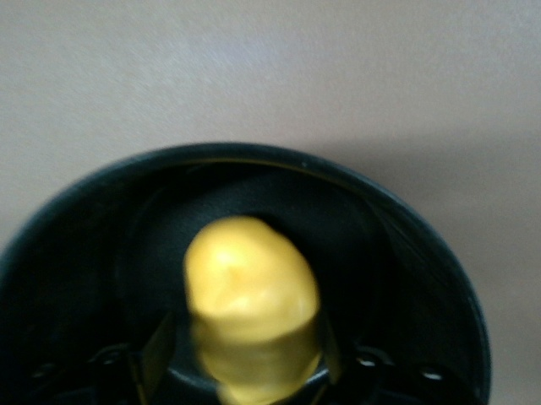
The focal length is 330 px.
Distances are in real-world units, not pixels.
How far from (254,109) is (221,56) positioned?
0.099 feet

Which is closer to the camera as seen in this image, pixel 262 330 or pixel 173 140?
pixel 262 330

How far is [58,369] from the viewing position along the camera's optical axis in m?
0.104

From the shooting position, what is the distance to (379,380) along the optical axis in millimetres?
104

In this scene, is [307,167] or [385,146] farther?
[385,146]

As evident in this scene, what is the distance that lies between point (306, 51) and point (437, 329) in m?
0.146

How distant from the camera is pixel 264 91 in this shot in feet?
0.544

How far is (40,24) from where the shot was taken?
0.526ft

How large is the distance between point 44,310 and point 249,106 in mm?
131

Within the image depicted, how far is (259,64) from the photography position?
163mm

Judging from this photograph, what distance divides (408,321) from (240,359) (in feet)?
0.289

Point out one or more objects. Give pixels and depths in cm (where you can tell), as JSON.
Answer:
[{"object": "pot", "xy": [254, 165]}, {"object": "potato", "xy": [252, 295], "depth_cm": 13.5}]

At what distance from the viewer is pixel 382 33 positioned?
0.158 meters

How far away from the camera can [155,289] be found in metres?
0.189

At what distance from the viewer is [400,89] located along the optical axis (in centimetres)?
16.4

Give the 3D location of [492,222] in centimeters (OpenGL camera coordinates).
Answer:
(12.1, -1.0, -17.9)

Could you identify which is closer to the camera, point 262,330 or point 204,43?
point 262,330

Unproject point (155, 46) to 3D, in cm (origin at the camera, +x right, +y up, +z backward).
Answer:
(-5.9, 7.8, -16.2)
